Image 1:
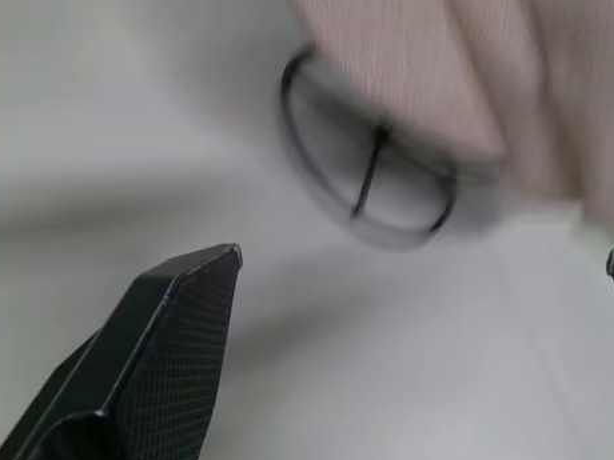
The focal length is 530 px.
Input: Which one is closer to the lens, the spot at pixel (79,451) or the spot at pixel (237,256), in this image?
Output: spot at pixel (79,451)
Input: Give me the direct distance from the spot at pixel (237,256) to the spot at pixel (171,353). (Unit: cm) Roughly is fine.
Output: 4
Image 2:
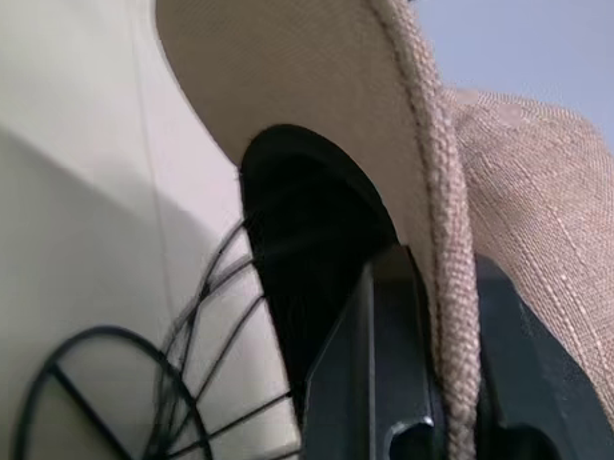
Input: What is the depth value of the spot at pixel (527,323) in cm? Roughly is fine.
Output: 7
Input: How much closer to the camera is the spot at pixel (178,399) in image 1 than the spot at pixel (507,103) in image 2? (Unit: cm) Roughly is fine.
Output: 5
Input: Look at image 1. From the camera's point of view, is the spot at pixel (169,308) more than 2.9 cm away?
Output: Yes
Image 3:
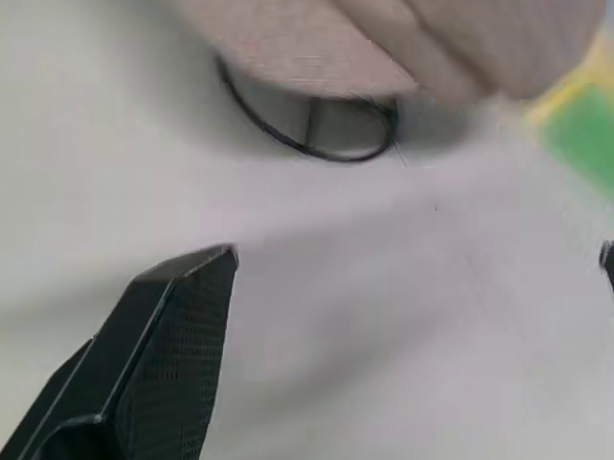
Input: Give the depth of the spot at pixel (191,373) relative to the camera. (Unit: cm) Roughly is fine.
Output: 8
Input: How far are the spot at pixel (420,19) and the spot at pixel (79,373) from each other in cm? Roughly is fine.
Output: 21
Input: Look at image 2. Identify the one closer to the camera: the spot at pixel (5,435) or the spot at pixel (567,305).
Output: spot at pixel (567,305)
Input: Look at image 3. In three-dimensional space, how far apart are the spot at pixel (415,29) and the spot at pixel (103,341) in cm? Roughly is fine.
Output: 20
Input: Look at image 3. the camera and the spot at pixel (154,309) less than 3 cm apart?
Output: No
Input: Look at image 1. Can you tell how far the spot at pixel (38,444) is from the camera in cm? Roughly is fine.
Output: 6
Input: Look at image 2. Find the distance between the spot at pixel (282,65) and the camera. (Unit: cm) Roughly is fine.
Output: 11
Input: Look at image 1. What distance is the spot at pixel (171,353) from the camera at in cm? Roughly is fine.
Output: 7
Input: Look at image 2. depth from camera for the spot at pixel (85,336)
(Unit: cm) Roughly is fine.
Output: 23
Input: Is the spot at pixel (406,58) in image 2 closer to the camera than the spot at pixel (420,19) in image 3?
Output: Yes
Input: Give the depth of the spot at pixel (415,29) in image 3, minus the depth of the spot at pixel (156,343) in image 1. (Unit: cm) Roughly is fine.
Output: 16
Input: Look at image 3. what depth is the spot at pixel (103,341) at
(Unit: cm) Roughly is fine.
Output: 7
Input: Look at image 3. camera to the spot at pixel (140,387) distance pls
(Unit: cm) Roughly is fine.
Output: 7
